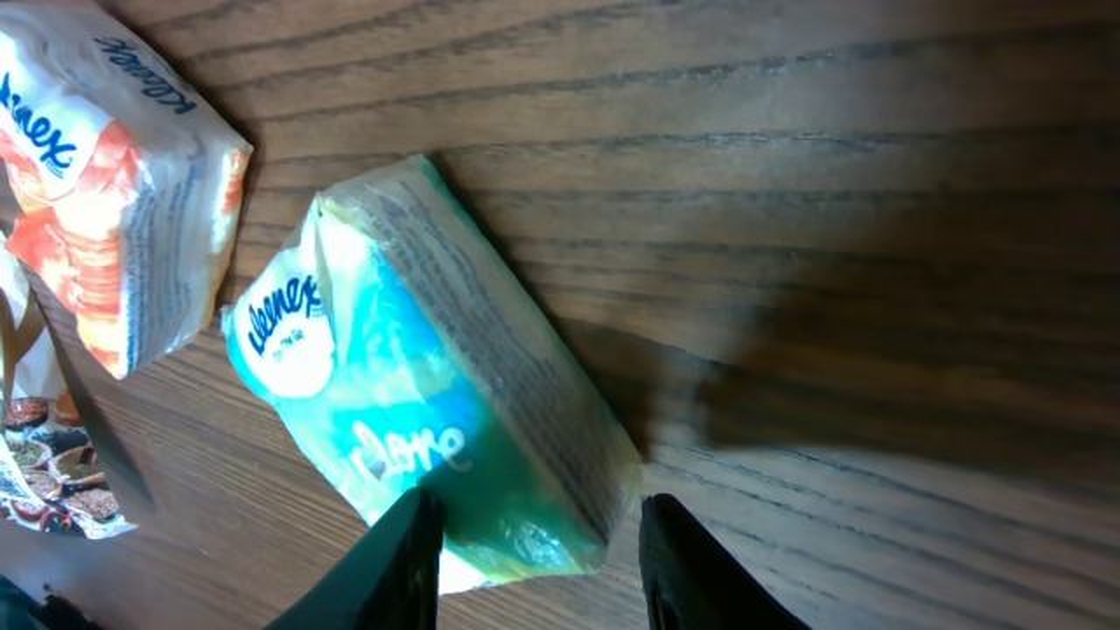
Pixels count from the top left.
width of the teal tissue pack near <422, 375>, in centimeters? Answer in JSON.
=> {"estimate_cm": 4.8}
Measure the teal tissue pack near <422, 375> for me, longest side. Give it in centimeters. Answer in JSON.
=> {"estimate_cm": 6.9}
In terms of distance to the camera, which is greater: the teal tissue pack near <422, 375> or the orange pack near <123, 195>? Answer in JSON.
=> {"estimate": "orange pack"}
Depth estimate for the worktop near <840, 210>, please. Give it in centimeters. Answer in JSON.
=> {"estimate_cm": 7.7}
